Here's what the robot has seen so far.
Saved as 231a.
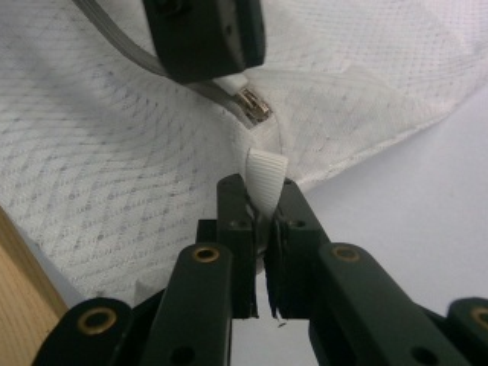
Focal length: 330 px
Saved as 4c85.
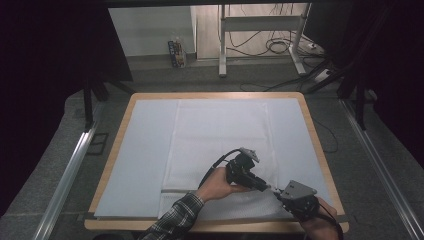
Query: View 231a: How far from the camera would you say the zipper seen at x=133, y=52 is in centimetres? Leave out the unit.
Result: 15.1
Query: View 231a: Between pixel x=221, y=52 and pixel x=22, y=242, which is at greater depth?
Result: pixel x=22, y=242
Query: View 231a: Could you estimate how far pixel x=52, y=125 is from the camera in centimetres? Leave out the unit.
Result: 12.8
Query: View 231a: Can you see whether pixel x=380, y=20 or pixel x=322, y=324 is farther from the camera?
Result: pixel x=380, y=20
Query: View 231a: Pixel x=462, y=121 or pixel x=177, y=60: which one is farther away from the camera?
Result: pixel x=462, y=121
